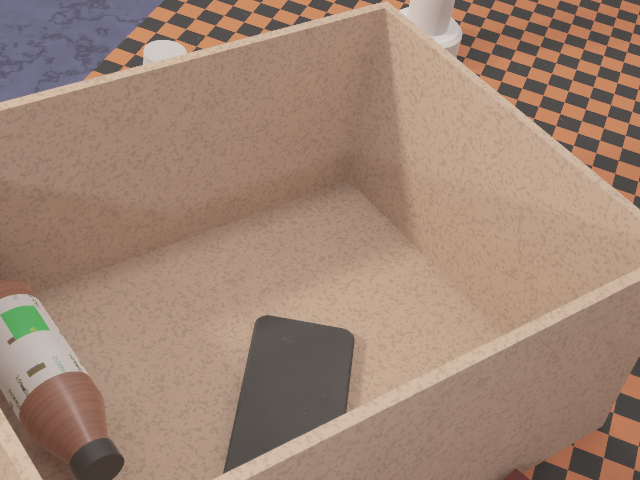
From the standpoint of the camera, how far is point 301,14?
109.6 cm

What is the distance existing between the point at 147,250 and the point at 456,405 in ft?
1.054

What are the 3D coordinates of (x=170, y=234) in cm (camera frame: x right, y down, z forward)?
(-11.3, -0.4, 81.6)

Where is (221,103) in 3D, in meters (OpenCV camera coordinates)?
(-0.069, -0.096, 0.757)

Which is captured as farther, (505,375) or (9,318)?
(9,318)

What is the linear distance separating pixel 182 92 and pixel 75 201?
104mm

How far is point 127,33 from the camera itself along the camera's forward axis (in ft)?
8.050

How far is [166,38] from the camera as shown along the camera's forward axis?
3.382 feet

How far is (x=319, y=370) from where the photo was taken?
2.440ft

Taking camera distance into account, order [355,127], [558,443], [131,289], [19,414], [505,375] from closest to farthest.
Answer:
[505,375] → [19,414] → [558,443] → [131,289] → [355,127]

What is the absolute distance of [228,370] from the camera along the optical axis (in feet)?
2.437

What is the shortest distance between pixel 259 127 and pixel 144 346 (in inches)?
7.14

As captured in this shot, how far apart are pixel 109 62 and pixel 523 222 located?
43.9 cm

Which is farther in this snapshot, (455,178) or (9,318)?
(455,178)

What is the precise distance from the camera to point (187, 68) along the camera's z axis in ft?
2.351

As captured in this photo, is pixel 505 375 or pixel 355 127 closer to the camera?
pixel 505 375

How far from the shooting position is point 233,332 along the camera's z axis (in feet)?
2.521

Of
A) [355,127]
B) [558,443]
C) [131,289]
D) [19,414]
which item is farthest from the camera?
[355,127]

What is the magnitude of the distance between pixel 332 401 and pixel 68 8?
1.970 m

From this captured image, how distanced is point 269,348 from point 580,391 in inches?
8.35

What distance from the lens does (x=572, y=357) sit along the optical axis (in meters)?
0.633

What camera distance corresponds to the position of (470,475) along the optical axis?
0.660 m

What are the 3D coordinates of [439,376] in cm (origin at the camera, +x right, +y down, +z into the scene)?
(6.0, 6.9, 54.5)
